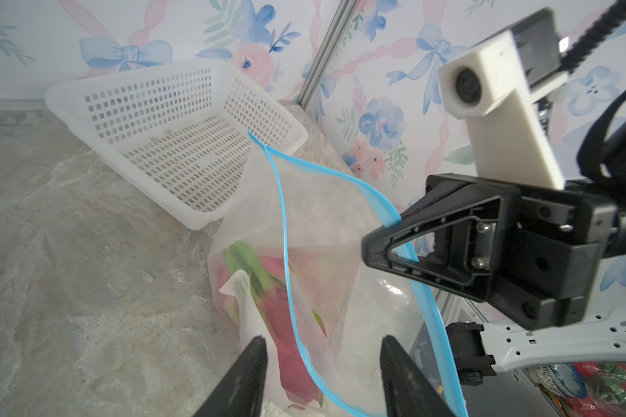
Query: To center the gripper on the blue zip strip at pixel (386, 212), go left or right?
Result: Right, I think.
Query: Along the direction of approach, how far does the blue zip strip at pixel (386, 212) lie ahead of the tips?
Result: About 6.6 cm along the axis.
